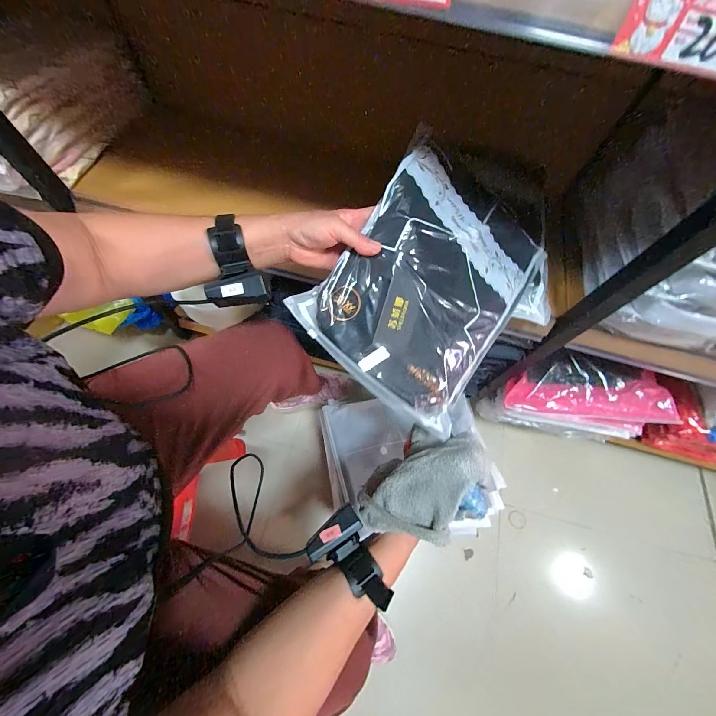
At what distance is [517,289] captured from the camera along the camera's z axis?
1.459 ft

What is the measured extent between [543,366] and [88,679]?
2.367 ft

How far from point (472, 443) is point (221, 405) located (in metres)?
0.371

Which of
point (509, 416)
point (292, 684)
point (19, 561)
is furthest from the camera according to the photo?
point (509, 416)

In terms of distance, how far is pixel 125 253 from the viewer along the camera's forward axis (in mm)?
317

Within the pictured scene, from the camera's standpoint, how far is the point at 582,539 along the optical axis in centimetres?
102.6

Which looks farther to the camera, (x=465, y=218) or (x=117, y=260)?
(x=465, y=218)

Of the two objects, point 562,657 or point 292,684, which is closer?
point 292,684

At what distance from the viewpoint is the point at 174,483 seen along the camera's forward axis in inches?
17.78

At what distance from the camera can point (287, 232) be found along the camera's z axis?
342mm

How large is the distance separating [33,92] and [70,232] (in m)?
0.421

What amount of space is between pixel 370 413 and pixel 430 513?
0.367m

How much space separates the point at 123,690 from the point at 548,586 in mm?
1241

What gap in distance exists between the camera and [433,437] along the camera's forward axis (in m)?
0.440

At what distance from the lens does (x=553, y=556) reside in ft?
3.454

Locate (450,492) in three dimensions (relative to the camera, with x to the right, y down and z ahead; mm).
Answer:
(97, 141, 321)

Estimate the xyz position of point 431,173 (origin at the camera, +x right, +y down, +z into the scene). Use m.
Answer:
(0.089, -0.222, 0.368)

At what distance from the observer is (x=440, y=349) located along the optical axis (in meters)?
0.380

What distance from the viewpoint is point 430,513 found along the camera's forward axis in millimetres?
323

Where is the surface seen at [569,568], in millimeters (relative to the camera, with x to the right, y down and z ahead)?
(703, 700, 1013)

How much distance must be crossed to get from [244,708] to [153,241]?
0.435m

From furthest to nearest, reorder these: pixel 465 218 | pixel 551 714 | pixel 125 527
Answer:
pixel 551 714, pixel 465 218, pixel 125 527
